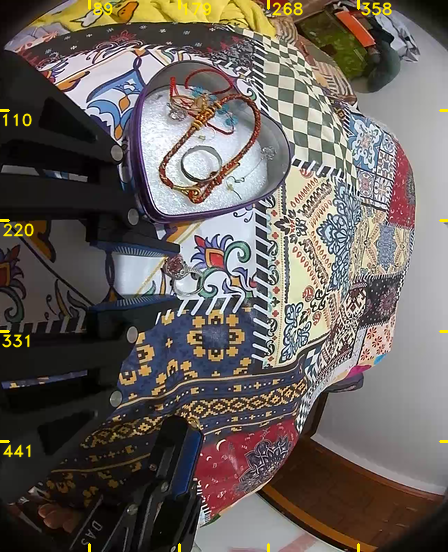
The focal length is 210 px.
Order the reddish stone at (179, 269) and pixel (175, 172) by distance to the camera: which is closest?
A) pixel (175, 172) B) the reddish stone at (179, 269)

A

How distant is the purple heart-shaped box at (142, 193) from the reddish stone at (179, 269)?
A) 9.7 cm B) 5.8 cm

B

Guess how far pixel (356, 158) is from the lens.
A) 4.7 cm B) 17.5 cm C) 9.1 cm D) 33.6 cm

D

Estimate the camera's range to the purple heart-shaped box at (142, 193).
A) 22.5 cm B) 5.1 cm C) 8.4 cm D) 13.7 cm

C

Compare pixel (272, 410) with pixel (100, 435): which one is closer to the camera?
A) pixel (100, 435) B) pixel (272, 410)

A

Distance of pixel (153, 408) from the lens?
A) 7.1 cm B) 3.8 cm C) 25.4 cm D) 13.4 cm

D

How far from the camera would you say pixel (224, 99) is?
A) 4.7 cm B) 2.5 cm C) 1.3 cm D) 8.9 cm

D

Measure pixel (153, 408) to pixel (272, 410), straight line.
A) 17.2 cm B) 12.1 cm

B

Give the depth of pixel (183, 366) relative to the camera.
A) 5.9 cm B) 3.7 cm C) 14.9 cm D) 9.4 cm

C

